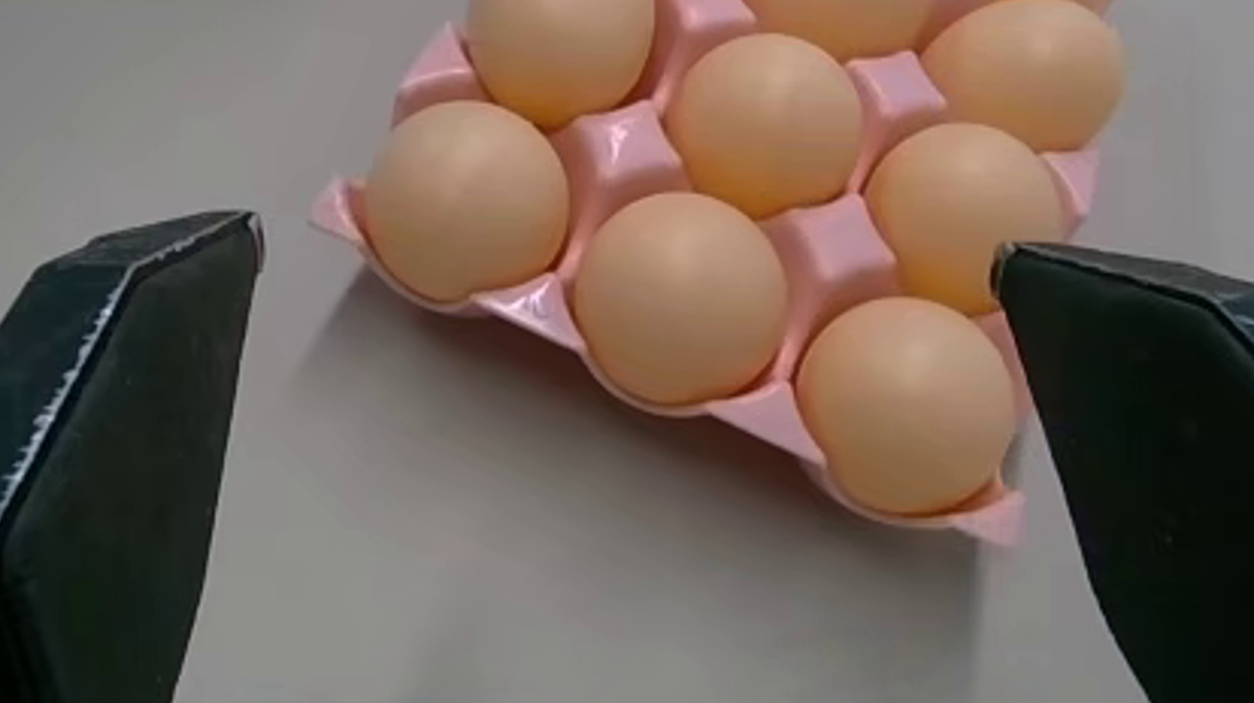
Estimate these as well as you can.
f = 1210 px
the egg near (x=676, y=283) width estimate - 4 centimeters.
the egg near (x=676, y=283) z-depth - 21 centimeters.
